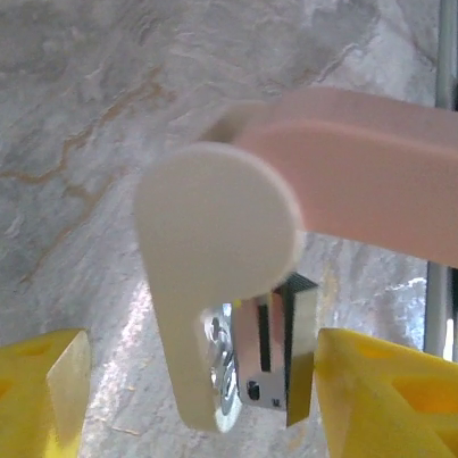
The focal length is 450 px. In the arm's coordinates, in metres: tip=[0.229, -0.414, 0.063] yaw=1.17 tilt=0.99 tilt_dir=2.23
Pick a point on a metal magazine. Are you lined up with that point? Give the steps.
Metal magazine: at (276, 350)
Going straight down, the gripper lands at: (202, 353)
Error right in the image ~ 0.003 m
Error up in the image ~ 0.000 m
Image right, in the arm's axes = (cos(yaw), sin(yaw)) = (cos(1.17), sin(1.17)) = (0.390, 0.921)
Image up, in the arm's axes = (-sin(yaw), cos(yaw)) = (-0.921, 0.390)
Move = error right * image right + error up * image up = 0.003 * (0.390, 0.921) + 0.000 * (-0.921, 0.390) = (0.001, 0.003) m
Target = tip + move = (0.229, -0.414) + (0.001, 0.003) = (0.230, -0.411) m
Distance to move = sqrt(0.001**2 + 0.003**2) = 0.003 m
Lined up (within 0.02 m)? 0.003 < 0.02, so yes
